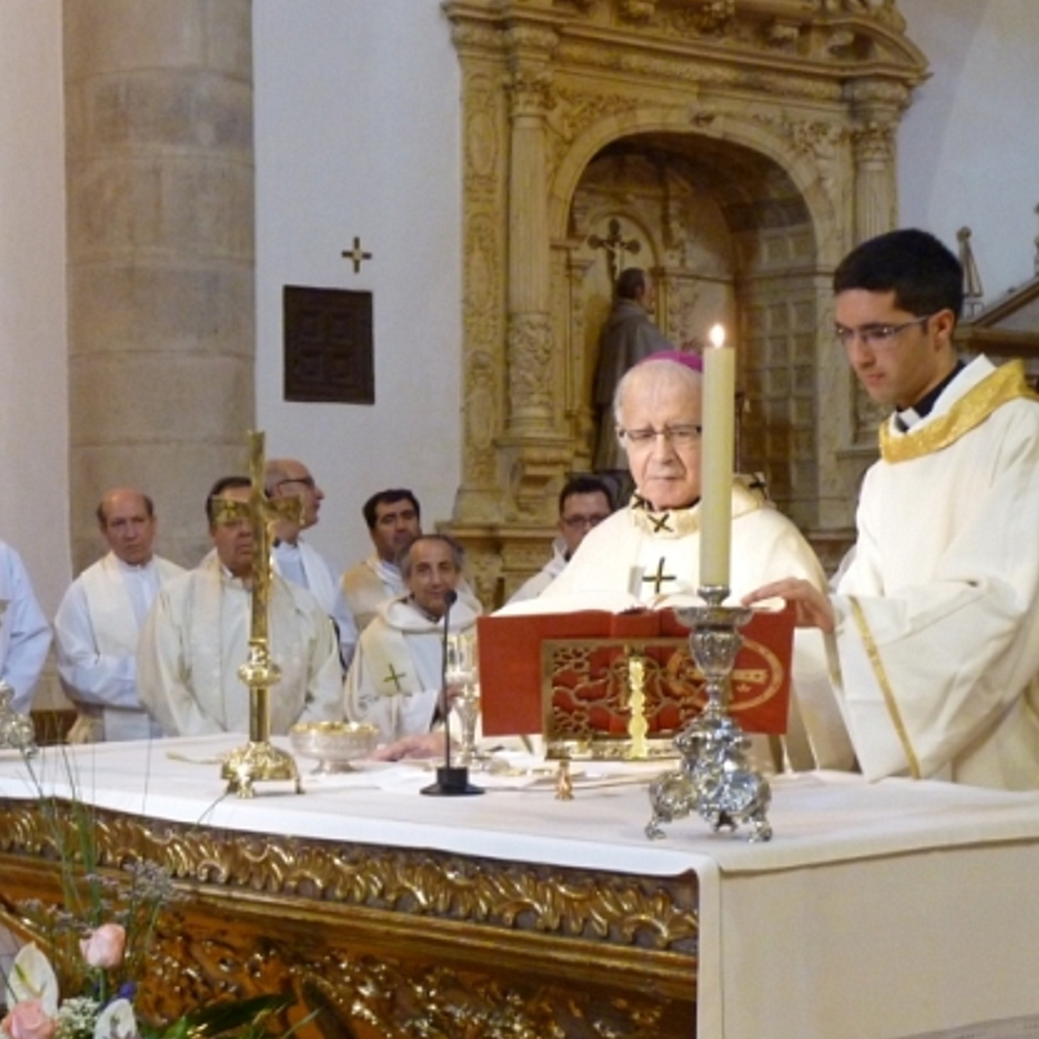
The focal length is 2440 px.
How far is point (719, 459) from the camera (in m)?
3.105
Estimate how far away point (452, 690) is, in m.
3.785
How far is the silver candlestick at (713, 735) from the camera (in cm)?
318.8
